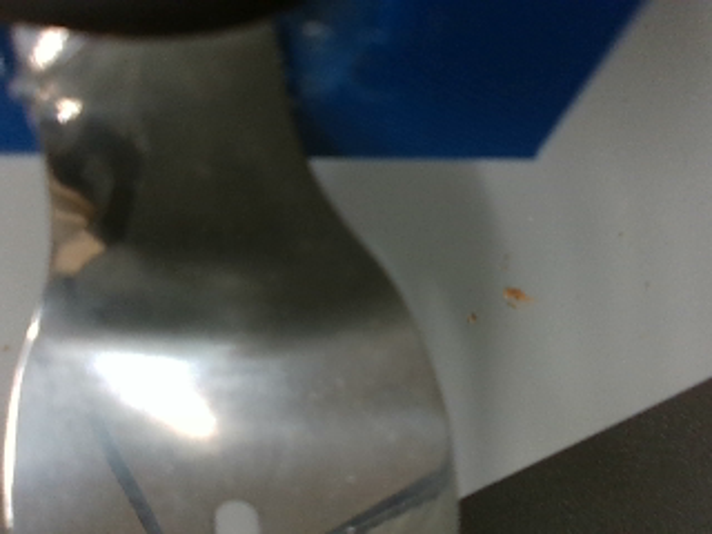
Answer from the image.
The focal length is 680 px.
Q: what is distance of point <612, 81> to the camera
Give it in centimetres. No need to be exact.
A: about 12 cm
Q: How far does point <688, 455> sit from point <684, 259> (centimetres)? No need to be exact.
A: about 23 cm
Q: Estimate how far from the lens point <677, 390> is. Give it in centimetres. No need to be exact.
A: about 15 cm
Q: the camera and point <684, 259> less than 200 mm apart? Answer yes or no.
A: yes
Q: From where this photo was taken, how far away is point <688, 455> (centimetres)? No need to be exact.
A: about 32 cm
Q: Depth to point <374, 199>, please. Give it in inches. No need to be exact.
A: about 5 in
